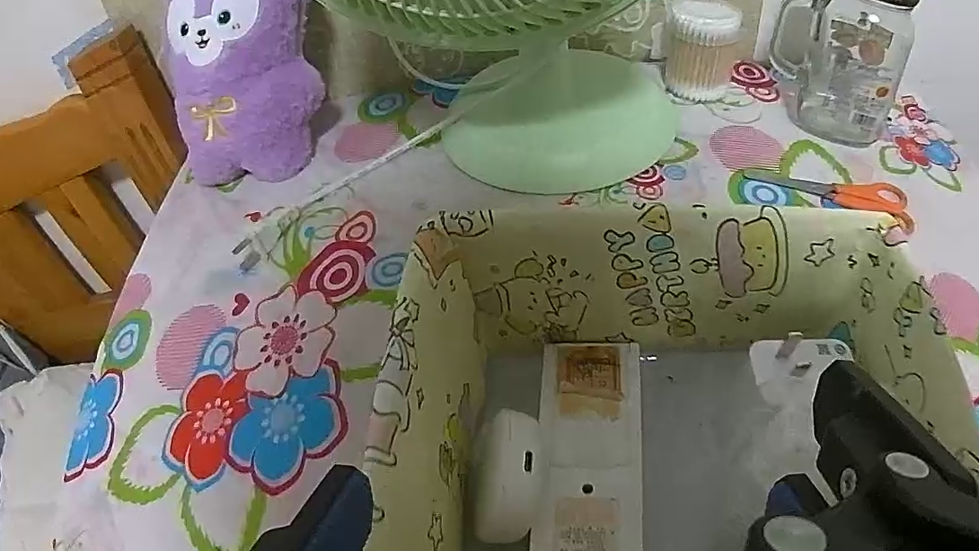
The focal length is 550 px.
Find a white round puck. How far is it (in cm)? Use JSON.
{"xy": [502, 474], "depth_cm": 19.9}
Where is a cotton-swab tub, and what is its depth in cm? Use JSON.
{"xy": [701, 48], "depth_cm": 37.8}
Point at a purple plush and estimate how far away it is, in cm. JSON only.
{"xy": [234, 53], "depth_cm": 30.7}
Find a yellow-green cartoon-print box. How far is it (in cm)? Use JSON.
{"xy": [675, 269], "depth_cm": 22.3}
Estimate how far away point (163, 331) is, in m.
0.304
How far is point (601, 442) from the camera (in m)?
0.223
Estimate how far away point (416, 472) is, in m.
0.168
